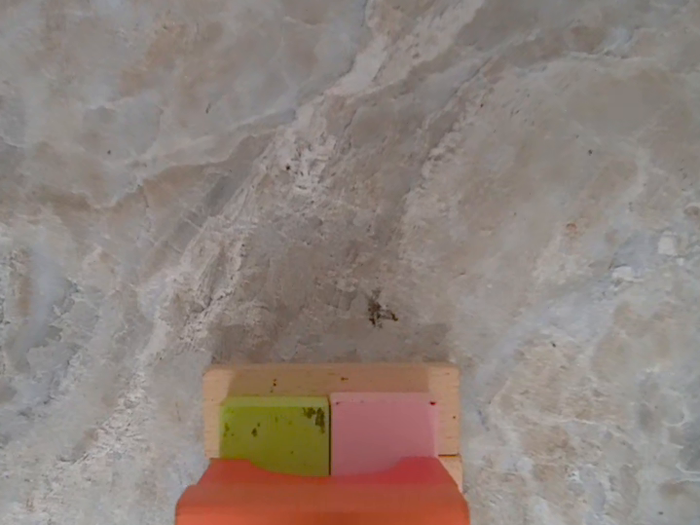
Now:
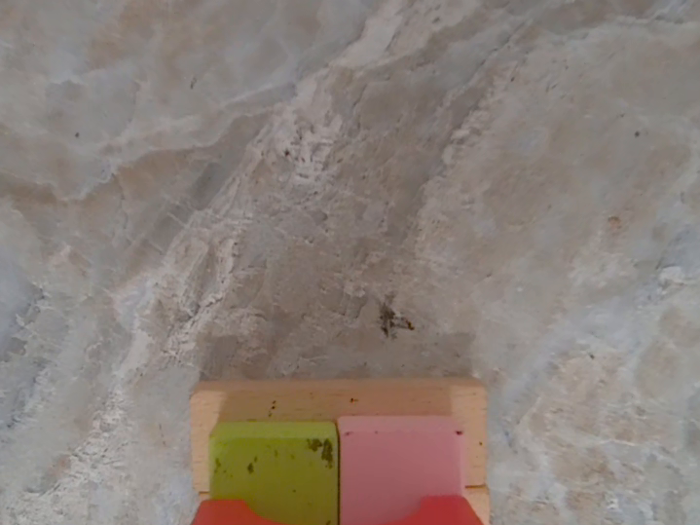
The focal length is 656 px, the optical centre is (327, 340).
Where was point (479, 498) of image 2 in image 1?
[454, 465]
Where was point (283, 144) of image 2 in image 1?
[285, 160]
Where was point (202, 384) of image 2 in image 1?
[212, 366]
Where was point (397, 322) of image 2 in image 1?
[383, 314]
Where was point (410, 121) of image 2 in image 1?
[393, 141]
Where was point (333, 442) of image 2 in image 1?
[325, 411]
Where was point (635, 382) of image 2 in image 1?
[592, 368]
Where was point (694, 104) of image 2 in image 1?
[640, 126]
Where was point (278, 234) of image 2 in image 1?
[280, 237]
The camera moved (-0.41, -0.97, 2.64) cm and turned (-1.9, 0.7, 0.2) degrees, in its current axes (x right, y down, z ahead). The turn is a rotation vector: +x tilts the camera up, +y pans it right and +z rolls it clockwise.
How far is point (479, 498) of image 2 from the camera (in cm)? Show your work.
Same point in image 1: (454, 465)
Lens distortion: small, but non-square pixels can throw off triangulation
Depth ~ 16.8 cm
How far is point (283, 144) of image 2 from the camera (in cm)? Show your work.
Same point in image 1: (285, 160)
Lens distortion: small, but non-square pixels can throw off triangulation
Depth ~ 17.2 cm
